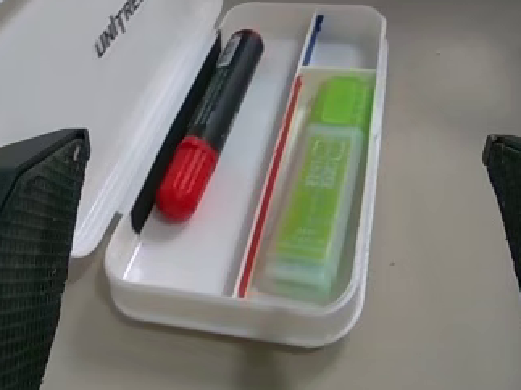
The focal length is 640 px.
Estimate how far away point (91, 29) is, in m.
0.243
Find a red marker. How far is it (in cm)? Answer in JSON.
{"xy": [194, 160], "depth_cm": 25.9}
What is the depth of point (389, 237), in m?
0.242
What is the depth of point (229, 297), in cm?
20.3
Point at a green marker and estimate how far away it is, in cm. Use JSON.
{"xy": [302, 260], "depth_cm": 22.7}
